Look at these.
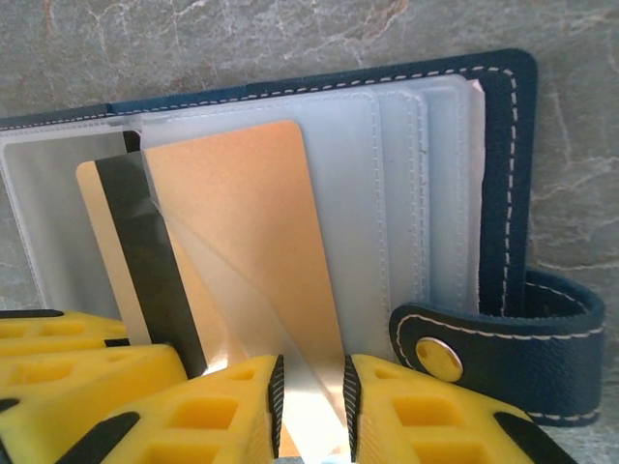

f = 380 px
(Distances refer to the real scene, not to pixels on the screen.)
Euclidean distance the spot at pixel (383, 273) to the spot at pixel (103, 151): 8.8 cm
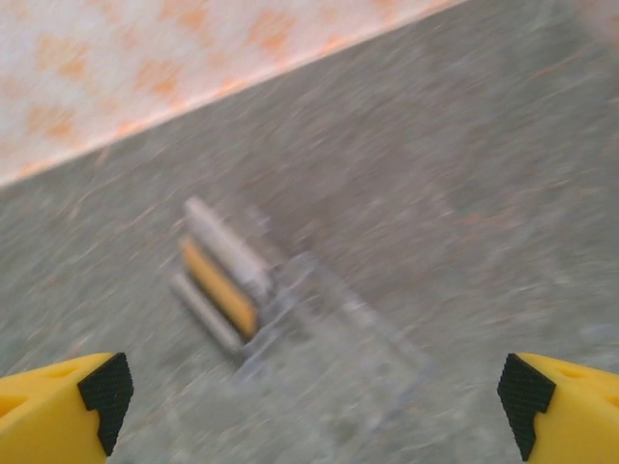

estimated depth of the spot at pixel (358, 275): 32.6 cm
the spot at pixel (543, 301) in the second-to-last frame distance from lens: 7.3 cm
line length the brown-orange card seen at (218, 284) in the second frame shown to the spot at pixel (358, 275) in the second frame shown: 11.8 cm
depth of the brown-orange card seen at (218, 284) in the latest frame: 28.1 cm
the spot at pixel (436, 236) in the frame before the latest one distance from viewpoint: 7.6 cm
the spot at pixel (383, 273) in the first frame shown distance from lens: 8.2 cm
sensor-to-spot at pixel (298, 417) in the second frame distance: 28.6 cm
